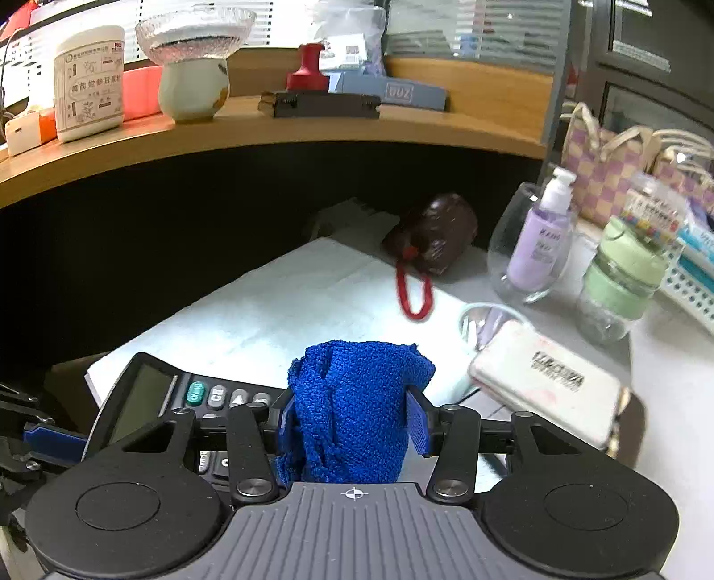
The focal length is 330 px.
Let me check the distance from the soft blue knitted cloth at [357, 406] to pixel [155, 95]. Answer in meters. Leave out the unit. 0.560
How far away from the viewer does the soft blue knitted cloth at [357, 406] sit (meters)? Leave out the unit. 0.125
Tell me how far into the scene pixel [155, 95] sits, measured from the camera. Answer in meters. Leave out the unit. 0.378
If you stretched a string from pixel [170, 287] straight to pixel [222, 102], how long would it be (meters)? Leave out the unit. 0.797
